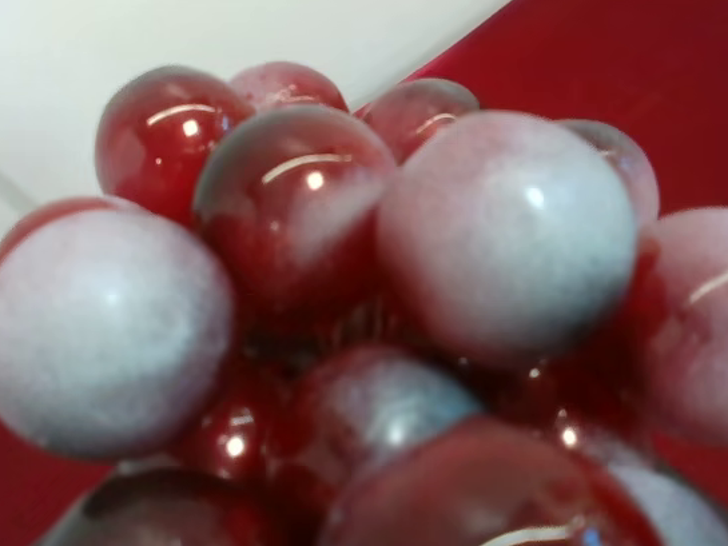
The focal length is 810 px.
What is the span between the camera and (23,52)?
354mm

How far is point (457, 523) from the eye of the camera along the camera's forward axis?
6.0 cm

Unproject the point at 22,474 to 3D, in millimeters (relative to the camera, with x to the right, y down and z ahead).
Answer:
(-164, 97, 392)

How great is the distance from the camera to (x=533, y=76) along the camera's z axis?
416 mm

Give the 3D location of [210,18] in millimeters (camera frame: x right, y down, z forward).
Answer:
(-73, -121, 389)

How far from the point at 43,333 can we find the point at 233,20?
35.2 cm

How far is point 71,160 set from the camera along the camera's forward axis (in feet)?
1.334

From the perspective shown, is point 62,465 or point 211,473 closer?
point 211,473

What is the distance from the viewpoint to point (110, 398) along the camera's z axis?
2.82 inches

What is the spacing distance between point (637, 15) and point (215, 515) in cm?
39.9

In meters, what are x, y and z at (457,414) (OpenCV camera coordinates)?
(0.009, 0.014, 0.078)

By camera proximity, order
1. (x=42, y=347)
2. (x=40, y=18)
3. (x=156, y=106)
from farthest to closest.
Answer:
(x=40, y=18) → (x=156, y=106) → (x=42, y=347)

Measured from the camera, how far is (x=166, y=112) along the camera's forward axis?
0.103 m

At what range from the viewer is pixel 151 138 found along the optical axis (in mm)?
102

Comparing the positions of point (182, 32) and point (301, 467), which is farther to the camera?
point (182, 32)

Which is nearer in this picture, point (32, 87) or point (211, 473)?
point (211, 473)

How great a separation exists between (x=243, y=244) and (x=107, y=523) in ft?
0.097

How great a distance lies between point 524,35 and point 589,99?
6.0 centimetres

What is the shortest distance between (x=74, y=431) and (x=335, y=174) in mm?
36

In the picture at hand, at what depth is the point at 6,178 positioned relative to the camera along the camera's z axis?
395 mm

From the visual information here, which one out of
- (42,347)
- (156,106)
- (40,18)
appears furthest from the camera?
(40,18)

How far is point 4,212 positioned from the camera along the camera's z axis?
1.345 ft

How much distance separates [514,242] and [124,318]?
35mm
